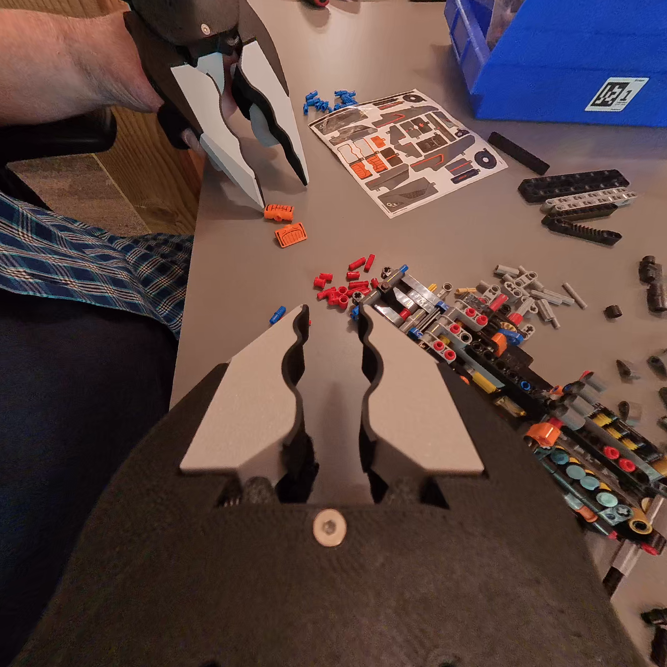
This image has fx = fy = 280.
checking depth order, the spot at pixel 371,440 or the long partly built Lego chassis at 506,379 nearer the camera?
spot at pixel 371,440

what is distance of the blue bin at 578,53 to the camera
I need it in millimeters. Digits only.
263

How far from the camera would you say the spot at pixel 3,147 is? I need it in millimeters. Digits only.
258

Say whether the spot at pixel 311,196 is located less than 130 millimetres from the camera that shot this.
no

